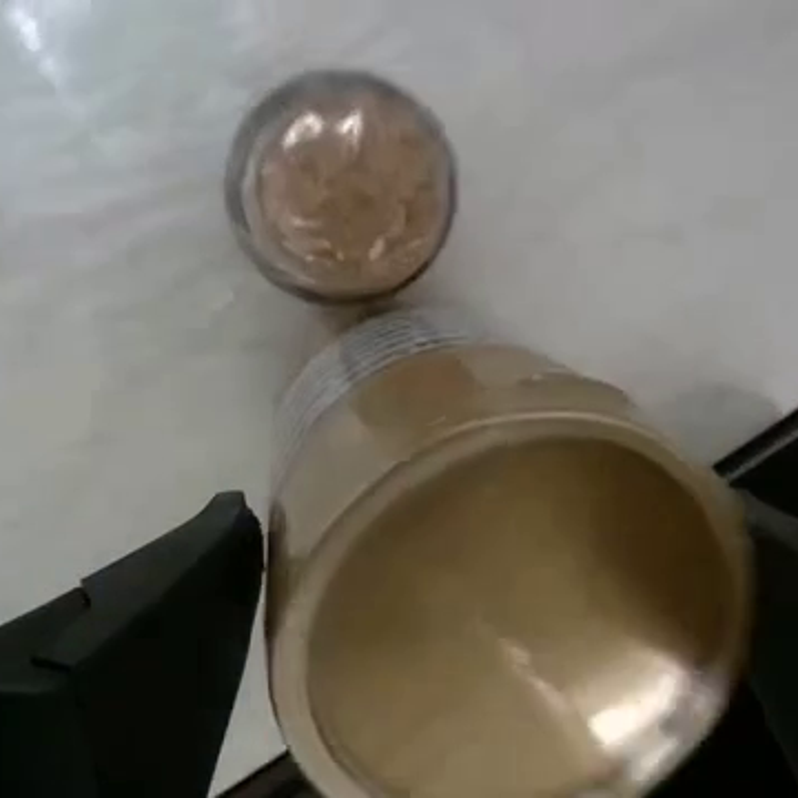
What's the length of the vector from the wide tan lid near [510, 588] to the thing near [344, 182] in centimetres? Round it. 6cm
Any idea how wide the thing near [344, 182] is in centimetres? Round it. 4cm
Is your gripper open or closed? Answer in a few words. Open, with fingers apart
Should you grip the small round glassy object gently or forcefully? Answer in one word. Gently
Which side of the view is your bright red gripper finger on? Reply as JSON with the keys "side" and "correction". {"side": "both left and right", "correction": "The gripper fingers are black, not bright red."}
